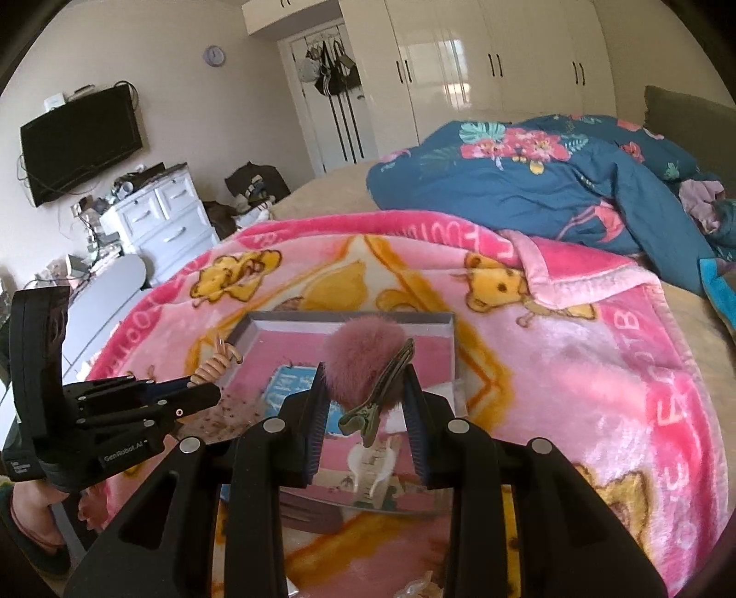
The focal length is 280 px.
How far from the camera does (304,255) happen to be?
0.591 metres

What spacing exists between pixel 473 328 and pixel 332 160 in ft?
11.013

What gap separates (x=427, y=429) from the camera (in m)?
0.080

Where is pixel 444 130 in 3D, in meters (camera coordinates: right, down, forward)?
(0.188, -0.413, 0.572)

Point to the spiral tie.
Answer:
[216, 364]

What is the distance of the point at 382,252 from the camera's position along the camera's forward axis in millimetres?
514

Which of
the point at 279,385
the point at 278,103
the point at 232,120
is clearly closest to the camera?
the point at 279,385

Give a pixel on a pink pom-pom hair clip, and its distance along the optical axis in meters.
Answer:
[364, 364], 0.102 meters

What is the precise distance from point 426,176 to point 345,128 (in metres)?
2.911

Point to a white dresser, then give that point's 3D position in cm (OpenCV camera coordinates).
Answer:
(157, 216), at (-109.2, -44.6, 112.9)

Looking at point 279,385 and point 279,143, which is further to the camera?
point 279,143

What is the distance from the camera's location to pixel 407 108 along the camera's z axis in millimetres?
2051

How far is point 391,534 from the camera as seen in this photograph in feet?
0.584

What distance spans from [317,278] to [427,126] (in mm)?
2285

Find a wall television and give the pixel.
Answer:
(78, 138)

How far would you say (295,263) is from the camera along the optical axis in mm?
585

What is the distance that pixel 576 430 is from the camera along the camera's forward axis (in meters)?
0.197

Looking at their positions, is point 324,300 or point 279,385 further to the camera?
point 324,300

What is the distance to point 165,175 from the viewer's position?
1128 millimetres

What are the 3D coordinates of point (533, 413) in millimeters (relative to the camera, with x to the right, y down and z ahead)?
(167, 111, 230)

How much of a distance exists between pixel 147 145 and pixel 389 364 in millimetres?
2080
